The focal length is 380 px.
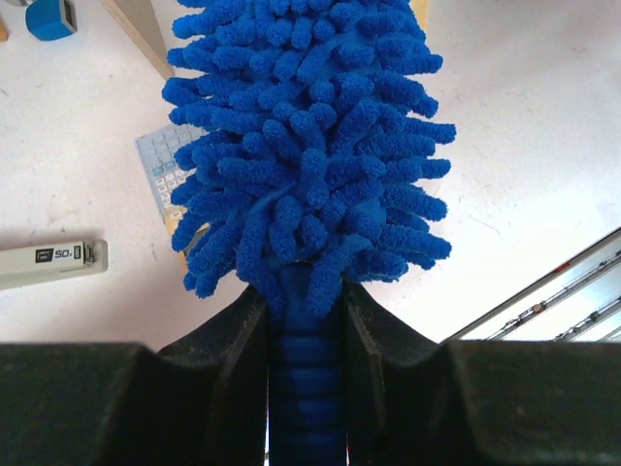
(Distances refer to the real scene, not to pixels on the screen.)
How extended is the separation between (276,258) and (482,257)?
0.912ft

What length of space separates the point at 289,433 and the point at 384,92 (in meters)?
0.111

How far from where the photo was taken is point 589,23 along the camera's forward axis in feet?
1.221

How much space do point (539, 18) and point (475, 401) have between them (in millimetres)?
466

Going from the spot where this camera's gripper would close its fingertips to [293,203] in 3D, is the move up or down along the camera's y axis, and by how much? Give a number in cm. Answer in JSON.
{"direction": "up", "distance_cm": 2.7}

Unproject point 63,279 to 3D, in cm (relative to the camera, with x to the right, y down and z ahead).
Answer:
(-25.4, 4.8, 38.8)

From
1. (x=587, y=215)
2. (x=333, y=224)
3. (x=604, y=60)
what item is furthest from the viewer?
(x=604, y=60)

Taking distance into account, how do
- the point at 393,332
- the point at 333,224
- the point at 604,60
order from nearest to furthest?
the point at 393,332 → the point at 333,224 → the point at 604,60

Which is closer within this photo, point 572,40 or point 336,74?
point 336,74

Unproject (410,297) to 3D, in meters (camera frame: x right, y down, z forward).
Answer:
(0.090, 0.058, 0.343)

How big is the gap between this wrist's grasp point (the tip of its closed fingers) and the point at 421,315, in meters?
0.221

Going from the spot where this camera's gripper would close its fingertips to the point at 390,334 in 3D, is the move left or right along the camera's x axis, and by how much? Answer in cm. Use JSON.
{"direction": "right", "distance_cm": 2.0}

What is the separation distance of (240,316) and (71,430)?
68 mm

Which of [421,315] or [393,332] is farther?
[421,315]

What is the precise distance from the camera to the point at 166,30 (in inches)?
17.17

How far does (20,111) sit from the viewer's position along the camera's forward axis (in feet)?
1.444

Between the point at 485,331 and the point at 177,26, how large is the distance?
1.053 ft

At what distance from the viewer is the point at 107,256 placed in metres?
0.388

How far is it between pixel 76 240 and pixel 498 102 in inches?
17.76

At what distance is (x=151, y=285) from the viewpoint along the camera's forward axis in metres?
0.377

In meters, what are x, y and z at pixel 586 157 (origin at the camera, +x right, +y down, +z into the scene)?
(0.254, -0.069, 0.347)

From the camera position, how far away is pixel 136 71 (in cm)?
43.0

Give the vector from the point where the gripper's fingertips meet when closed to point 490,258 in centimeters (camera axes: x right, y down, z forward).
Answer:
(16.3, 0.6, 19.1)

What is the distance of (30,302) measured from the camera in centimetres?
39.0

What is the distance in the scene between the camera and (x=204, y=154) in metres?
0.122

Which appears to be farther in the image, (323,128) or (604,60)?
(604,60)

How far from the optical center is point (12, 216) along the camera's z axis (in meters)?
0.413
